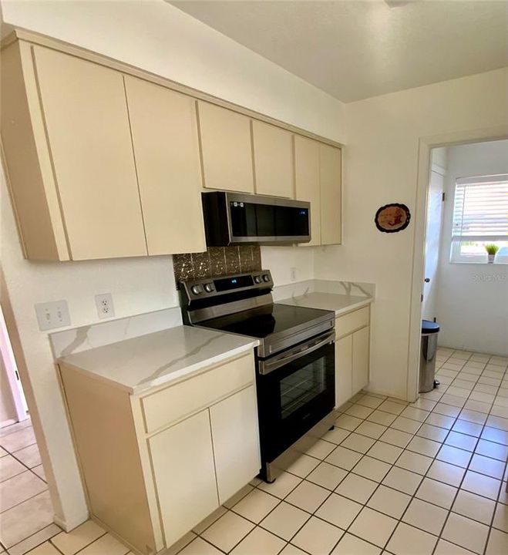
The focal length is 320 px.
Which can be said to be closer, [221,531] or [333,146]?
[221,531]

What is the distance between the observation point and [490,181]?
3426 millimetres

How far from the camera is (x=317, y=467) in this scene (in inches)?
79.6

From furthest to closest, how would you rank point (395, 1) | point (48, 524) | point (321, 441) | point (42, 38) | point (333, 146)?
1. point (333, 146)
2. point (321, 441)
3. point (48, 524)
4. point (395, 1)
5. point (42, 38)

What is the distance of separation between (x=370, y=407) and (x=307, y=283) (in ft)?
3.88

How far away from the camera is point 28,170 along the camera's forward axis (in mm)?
1256

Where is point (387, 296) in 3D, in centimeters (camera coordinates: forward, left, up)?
(272, -113, -16)

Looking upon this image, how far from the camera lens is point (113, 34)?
1300 millimetres

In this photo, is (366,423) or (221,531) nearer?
(221,531)

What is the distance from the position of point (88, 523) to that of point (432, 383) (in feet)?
9.19

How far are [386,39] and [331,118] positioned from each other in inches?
32.5

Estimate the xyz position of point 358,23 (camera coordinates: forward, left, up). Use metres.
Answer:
(1.60, -0.52, 1.26)

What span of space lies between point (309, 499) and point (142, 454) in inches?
40.9

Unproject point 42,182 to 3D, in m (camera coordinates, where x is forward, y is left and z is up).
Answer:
(1.22, 0.80, 0.36)

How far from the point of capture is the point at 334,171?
8.93 ft

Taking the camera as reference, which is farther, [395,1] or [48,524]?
[48,524]

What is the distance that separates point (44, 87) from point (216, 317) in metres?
1.44

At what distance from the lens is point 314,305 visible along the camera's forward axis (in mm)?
2541

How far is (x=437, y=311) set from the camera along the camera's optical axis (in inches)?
152

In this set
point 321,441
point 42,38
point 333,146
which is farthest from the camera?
point 333,146

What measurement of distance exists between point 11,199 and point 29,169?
0.79ft

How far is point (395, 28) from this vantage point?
1.65m

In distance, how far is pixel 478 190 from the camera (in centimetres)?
351
